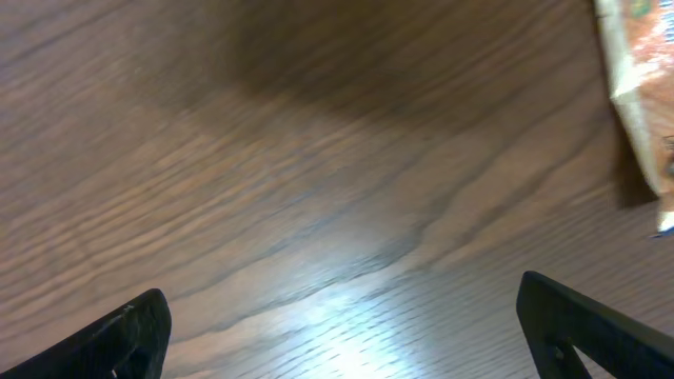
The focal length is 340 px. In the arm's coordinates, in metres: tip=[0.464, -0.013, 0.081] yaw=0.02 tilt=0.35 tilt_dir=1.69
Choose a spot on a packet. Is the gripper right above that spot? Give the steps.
Packet: pixel (635, 20)
Where the gripper would land: (340, 241)
Gap right in the image ≈ 0.130 m
Gap up in the image ≈ 0.104 m
Image right, in the arm's axes = (cos(yaw), sin(yaw)) = (cos(0.02), sin(0.02)) = (1.000, 0.020)
Image up, in the arm's axes = (-sin(yaw), cos(yaw)) = (-0.020, 1.000)
Move = gap right × image right + gap up × image up = 0.130 × (1.000, 0.020) + 0.104 × (-0.020, 1.000) = (0.128, 0.107) m
Target = tip + move = (0.464, -0.013) + (0.128, 0.107) = (0.592, 0.094) m
Length of the move = √(0.128² + 0.107²) = 0.167 m
Lined up (within 0.02 m)? 0.167 ≥ 0.02, so no
